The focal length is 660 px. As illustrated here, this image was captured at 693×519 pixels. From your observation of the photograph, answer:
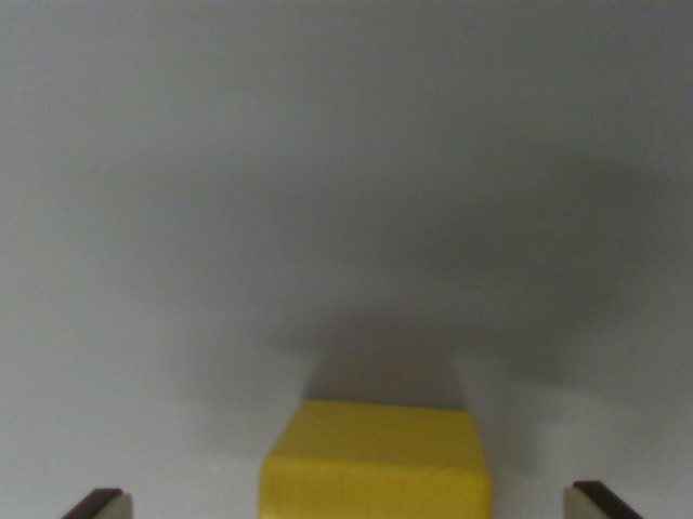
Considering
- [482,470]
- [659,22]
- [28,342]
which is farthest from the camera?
[28,342]

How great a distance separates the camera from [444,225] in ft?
0.529

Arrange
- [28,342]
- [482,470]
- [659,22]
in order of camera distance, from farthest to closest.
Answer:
[28,342] → [659,22] → [482,470]

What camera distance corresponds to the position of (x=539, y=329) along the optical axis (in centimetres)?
16.2

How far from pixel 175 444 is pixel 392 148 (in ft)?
0.309

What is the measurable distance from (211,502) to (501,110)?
12.3 centimetres

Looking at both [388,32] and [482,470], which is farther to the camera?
[388,32]

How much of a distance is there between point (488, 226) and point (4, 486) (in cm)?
14.5

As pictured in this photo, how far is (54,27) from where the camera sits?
166mm

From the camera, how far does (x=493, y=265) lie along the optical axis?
161 mm

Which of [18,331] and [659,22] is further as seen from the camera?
[18,331]

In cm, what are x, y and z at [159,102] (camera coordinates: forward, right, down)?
(16.5, -4.7, -4.1)

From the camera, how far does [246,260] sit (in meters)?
0.167

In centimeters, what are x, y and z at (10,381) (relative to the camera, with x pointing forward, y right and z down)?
(17.6, -9.0, 3.0)

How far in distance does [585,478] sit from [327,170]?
99 mm

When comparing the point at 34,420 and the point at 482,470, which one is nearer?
the point at 482,470

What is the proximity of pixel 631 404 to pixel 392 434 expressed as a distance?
0.061 meters

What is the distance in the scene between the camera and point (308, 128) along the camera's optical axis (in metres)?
0.162

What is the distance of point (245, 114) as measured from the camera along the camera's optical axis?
16.3 centimetres

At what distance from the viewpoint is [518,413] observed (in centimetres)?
16.4

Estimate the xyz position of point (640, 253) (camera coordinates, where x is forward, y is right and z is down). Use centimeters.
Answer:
(15.8, 6.8, -0.3)

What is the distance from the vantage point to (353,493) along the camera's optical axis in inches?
4.93

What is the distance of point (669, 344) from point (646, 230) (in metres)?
0.028
